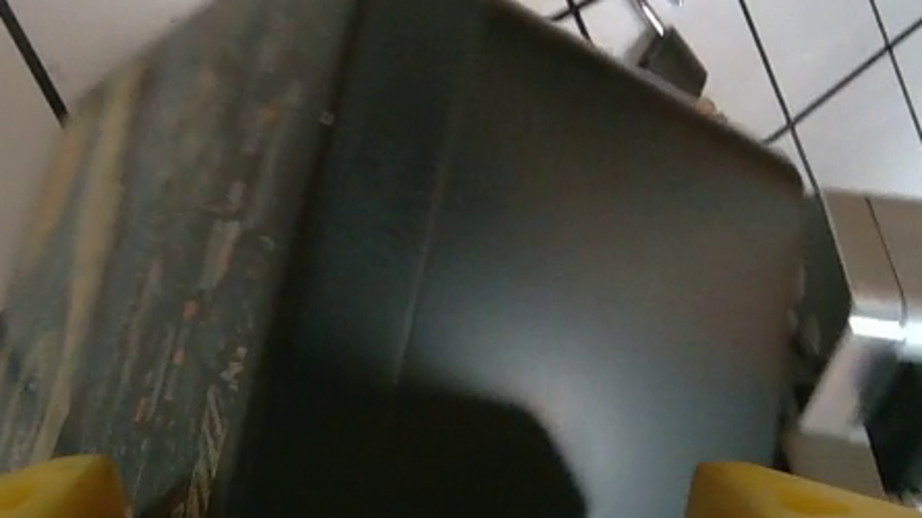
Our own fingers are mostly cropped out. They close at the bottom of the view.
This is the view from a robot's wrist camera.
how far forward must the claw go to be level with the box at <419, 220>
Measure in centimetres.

Roughly 1.0 centimetres.

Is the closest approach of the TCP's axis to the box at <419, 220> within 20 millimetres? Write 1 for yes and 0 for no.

0

